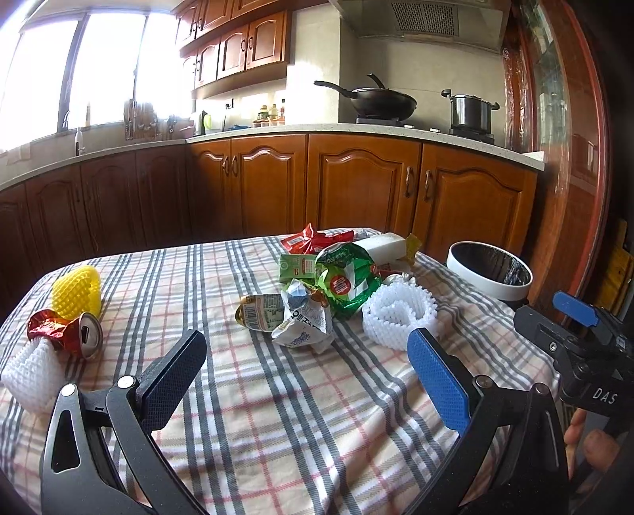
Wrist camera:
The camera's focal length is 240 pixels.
Verify: the surface at (322, 455) has smaller depth from the camera than the surface at (300, 103).
[A] No [B] Yes
[B]
How far does the camera sit from the green wrapper near (349, 283)?
[A] 29.6 cm [B] 47.0 cm [C] 74.5 cm
[A]
What's the z-distance of the surface at (155, 179) from the camera?
[A] 245.3 cm [B] 121.7 cm
[B]
What is the depth value of the checked table near (277, 416)?
[A] 9.2 cm [B] 17.1 cm [C] 58.5 cm [D] 31.6 cm
[B]
Depth check: is the surface at (354, 462) in front of the surface at (231, 222) from the camera's point of view?
[A] Yes [B] No
[A]
How far off is the surface at (212, 249) from whoever took this picture?
[A] 22.3 cm [B] 47.0 cm
[B]
I'd like the distance from the camera to the surface at (337, 292).
[A] 14.7 cm [B] 28.9 cm [C] 7.5 cm
[B]
